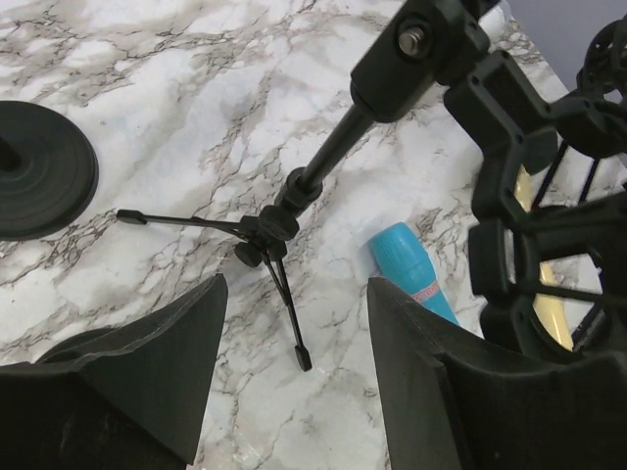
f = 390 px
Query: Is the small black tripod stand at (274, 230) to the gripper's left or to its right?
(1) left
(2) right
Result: (1)
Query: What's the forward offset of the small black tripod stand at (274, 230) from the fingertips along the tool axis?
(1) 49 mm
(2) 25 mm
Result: (1)
